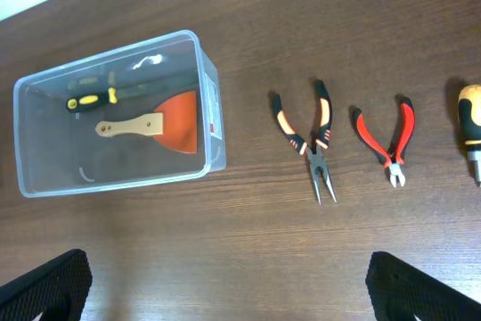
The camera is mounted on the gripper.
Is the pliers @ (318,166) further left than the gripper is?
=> no
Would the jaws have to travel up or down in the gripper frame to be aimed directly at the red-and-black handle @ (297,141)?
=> down
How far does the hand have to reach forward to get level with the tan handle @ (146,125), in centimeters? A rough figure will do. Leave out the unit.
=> 37
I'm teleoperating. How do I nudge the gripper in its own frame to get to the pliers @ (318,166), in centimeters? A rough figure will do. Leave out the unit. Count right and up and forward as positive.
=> [12, -10, 28]
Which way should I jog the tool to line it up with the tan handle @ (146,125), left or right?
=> left
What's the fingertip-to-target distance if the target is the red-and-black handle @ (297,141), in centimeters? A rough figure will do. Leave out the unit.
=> 32
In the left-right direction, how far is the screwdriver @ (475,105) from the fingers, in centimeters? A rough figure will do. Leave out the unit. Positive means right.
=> 27
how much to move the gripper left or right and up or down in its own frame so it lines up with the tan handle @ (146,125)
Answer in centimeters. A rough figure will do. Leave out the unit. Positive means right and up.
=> [-13, -7]
